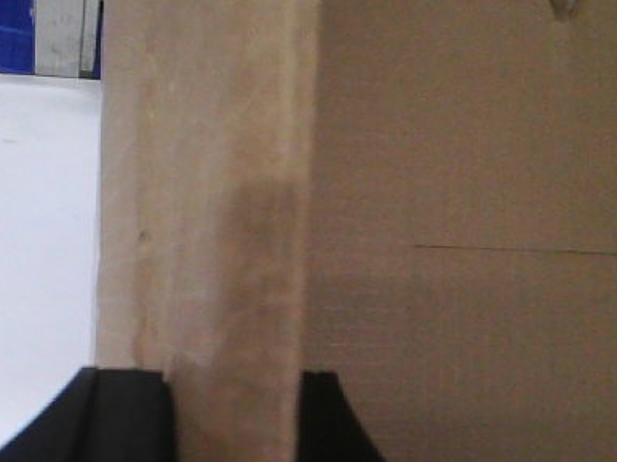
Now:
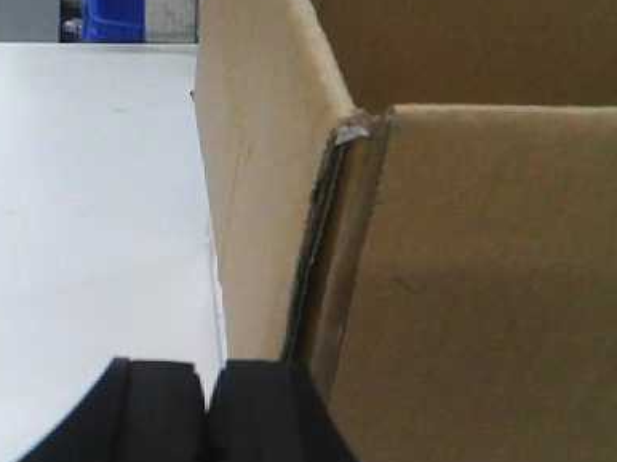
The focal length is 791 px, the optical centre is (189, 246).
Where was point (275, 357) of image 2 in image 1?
hidden
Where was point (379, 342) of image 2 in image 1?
hidden
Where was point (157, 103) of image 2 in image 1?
[41, 137]
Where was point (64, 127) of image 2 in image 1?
out of view
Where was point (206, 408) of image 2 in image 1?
on the gripper
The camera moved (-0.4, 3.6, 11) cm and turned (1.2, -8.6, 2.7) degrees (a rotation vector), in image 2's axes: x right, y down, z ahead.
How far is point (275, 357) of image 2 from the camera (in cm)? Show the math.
Match in image 1: hidden, so can't triangulate
Depth ≈ 20.3 cm
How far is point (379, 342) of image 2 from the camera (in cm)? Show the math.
Match in image 1: hidden, so can't triangulate
Depth ≈ 17.2 cm
